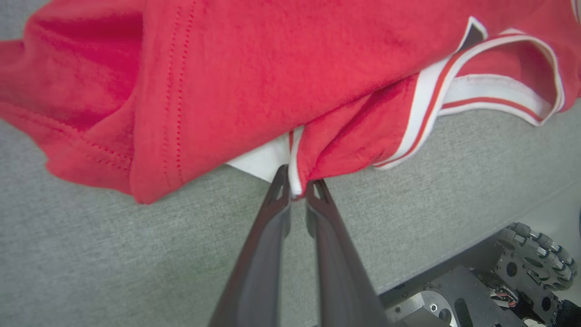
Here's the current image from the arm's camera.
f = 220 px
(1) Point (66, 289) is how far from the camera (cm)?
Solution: 10.0 centimetres
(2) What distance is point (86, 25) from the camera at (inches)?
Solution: 3.6 inches
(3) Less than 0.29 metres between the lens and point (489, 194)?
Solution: Yep
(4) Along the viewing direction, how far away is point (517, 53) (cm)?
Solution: 13.9 centimetres
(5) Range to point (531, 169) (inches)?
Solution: 6.0 inches
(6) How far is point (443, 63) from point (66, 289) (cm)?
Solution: 22.7 centimetres
